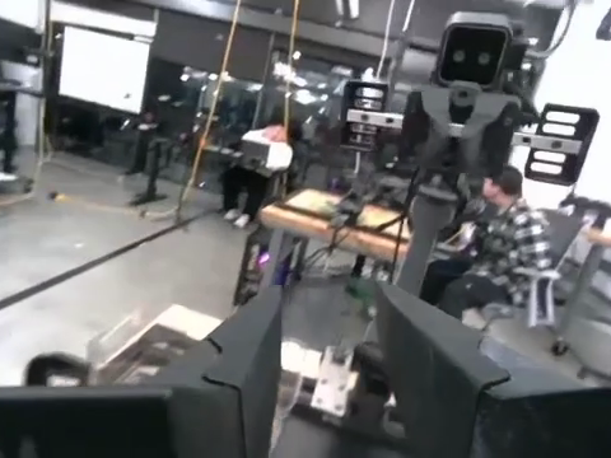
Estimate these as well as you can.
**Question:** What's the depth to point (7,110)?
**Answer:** 381 centimeters

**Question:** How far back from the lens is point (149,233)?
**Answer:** 375 centimeters

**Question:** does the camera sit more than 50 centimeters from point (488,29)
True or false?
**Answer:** False

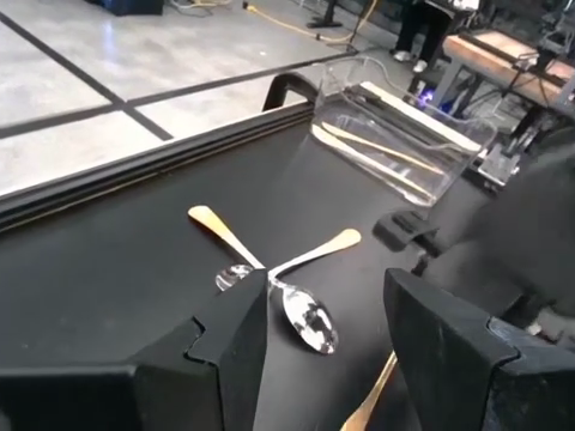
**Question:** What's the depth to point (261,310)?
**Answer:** 9 centimeters

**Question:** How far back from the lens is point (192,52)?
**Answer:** 293 centimeters

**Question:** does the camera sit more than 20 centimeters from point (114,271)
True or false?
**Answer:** True

